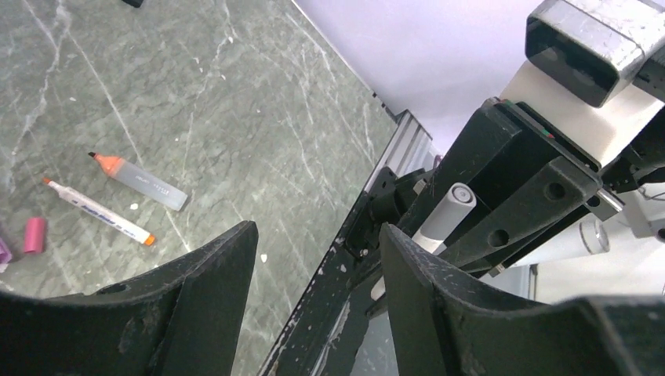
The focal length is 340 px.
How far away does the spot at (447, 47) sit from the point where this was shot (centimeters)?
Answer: 63.5
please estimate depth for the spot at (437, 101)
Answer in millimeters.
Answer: 716
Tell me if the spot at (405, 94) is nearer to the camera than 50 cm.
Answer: No
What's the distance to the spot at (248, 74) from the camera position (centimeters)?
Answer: 51.6
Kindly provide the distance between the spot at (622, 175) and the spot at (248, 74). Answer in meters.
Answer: 0.466
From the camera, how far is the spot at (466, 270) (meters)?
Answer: 0.185
